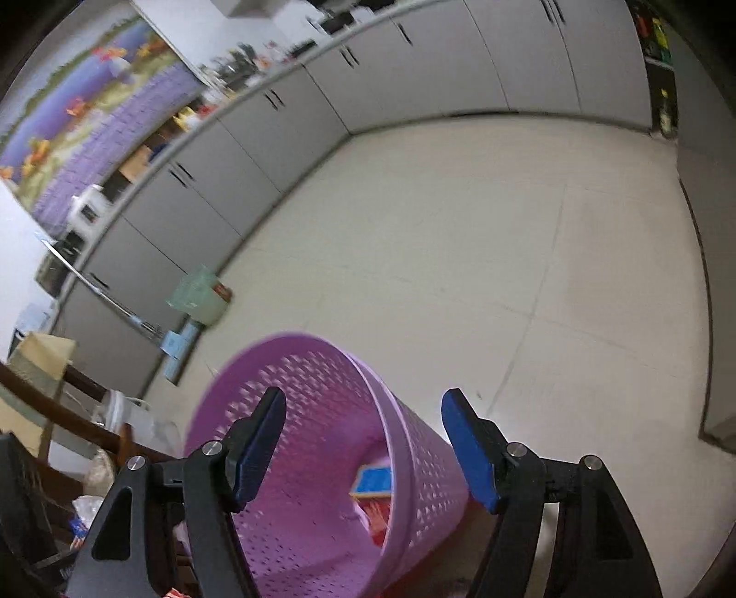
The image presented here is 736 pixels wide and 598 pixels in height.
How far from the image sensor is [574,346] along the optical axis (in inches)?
17.96

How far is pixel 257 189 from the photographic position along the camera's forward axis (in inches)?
59.45

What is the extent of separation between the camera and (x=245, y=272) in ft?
4.393

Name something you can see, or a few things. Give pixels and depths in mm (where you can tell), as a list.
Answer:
- purple perforated basket (295, 368): 239 mm
- grey cabinets (322, 120): 1626 mm
- red snack packet (380, 515)
- green bin (200, 295): 1095 mm

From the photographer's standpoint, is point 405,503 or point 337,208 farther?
point 337,208

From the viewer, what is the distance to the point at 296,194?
161.3 centimetres

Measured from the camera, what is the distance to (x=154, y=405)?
114.9cm

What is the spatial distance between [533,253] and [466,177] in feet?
1.545

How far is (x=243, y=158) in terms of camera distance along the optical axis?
1369 mm

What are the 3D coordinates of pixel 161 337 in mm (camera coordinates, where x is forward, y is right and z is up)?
(1108, -969, -98)

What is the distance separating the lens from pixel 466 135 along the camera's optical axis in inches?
43.86

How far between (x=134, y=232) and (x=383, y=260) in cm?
128.6

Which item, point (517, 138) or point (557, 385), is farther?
point (517, 138)

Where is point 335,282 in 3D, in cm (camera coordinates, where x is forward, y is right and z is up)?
(93.2, -9.1, 11.5)

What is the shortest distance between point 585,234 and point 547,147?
0.549 m

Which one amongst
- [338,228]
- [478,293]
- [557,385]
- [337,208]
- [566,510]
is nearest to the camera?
[566,510]

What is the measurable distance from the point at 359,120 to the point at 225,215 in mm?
1139

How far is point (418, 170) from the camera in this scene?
1.103 meters
